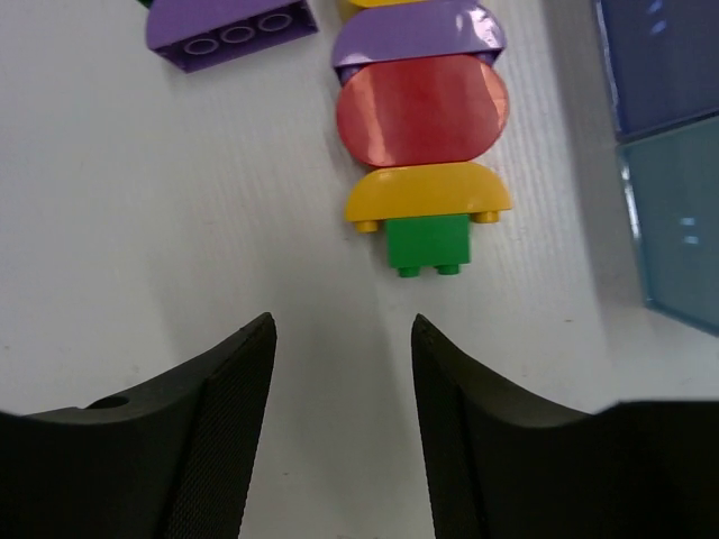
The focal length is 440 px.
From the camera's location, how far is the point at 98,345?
0.725 ft

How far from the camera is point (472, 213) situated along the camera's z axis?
17.6cm

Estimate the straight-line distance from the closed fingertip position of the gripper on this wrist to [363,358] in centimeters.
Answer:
6.6

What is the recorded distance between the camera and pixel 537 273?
198 mm

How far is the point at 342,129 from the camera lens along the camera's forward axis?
17.0 centimetres

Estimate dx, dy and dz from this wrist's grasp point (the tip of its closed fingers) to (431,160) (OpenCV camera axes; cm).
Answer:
(3.4, -6.1, 1.9)

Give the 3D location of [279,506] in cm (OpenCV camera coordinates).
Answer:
(-4.2, 12.0, 22.6)

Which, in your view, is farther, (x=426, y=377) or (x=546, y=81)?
(x=546, y=81)

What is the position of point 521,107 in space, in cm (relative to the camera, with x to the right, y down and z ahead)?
(7.0, -7.3, 18.8)

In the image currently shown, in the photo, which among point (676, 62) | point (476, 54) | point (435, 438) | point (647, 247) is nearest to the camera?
point (435, 438)

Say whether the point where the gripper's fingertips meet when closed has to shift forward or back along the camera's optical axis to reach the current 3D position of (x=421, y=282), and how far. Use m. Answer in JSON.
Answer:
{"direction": "forward", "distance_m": 0.053}

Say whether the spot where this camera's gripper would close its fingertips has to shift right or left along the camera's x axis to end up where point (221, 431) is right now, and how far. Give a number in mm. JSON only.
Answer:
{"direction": "left", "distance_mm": 23}

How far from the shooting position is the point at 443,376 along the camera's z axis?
0.10 m

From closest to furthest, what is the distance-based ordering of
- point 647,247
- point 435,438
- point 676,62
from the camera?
1. point 435,438
2. point 676,62
3. point 647,247

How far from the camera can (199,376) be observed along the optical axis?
9.2cm

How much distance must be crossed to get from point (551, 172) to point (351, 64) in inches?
3.82

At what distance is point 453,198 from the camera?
0.17 metres

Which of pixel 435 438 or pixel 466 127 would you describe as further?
pixel 466 127

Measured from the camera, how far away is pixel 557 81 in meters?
0.18

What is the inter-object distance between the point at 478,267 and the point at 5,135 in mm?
233

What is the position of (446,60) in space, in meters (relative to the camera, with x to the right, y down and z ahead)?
(0.032, -0.080, 0.161)

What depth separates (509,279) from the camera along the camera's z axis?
0.654 feet

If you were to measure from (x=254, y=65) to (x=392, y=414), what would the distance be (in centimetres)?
17.4

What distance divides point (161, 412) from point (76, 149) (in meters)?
0.19

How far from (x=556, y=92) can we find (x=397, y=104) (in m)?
0.07

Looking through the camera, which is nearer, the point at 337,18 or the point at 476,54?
the point at 476,54

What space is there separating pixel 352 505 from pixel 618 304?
16.1 centimetres
